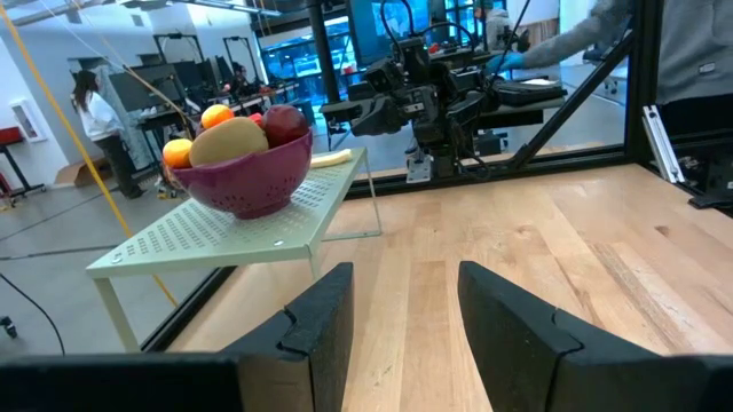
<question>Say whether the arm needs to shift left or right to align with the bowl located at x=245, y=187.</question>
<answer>left</answer>
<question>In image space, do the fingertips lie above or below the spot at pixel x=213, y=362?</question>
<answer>above</answer>
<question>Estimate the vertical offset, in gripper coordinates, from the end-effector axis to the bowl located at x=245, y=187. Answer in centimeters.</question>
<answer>4.0cm down</answer>
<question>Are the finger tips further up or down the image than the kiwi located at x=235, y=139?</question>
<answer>down</answer>
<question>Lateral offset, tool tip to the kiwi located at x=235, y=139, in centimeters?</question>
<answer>12.9cm left</answer>
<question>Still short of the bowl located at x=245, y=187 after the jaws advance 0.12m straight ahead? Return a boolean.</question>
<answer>true</answer>
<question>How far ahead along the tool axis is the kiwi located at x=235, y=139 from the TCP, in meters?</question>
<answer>0.231m</answer>
